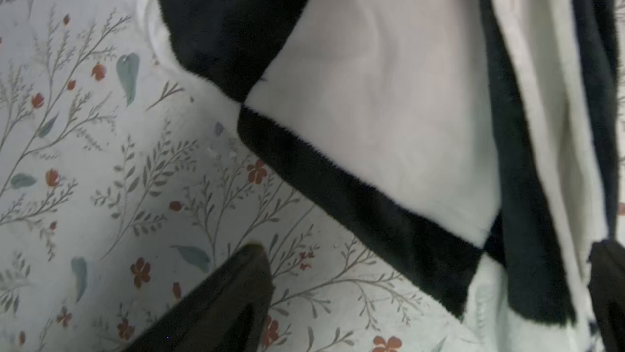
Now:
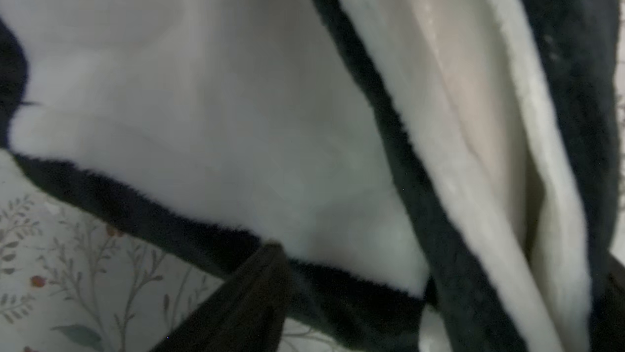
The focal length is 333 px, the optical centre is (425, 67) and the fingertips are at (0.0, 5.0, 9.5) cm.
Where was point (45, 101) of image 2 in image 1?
[271, 80]
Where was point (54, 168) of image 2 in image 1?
[260, 122]
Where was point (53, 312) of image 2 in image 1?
[177, 232]
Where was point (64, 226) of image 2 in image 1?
[216, 168]
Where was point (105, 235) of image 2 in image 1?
[246, 181]
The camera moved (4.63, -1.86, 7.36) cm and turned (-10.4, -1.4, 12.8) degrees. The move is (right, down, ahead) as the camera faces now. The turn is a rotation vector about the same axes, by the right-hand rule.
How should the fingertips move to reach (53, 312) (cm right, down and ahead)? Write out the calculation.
In image 1: (177, 232)
Lens distortion: small
With the camera's turn undone = (177, 232) rotated by (10.4, 1.4, -12.8) degrees = (240, 205)
Shift in x = 240 - 53 = 187 px
Pixels from centre = 240 - 425 = -185 px
Depth = (focal length * move right - pixels from centre * move ahead) / shift = (333 * 4.63 - (-185) * 7.36) / 187 = (1541.79 - (-1361.6)) / 187 = 2903.39 / 187 = 15.5 cm
Right of the camera: about -17.4 cm
Down from the camera: about 10.7 cm
Offset = (right, down, depth) - fingertips = (-17.4, 10.7, 15.5) - (0.0, 5.0, 9.5) = (-17.4, 5.7, 6.0) cm
Between the fingers? no
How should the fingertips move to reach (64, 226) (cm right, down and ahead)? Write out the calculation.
In image 1: (216, 168)
Lens distortion: small
With the camera's turn undone = (216, 168) rotated by (10.4, 1.4, -12.8) degrees = (256, 144)
Shift in x = 256 - 64 = 192 px
Pixels from centre = 256 - 425 = -169 px
Depth = (focal length * move right - pixels from centre * move ahead) / shift = (333 * 4.63 - (-169) * 7.36) / 192 = (1541.79 - (-1243.84)) / 192 = 2785.63 / 192 = 14.5 cm
Right of the camera: about -15.8 cm
Down from the camera: about 6.5 cm
Offset = (right, down, depth) - fingertips = (-15.8, 6.5, 14.5) - (0.0, 5.0, 9.5) = (-15.8, 1.5, 5.0) cm
Between the fingers? no
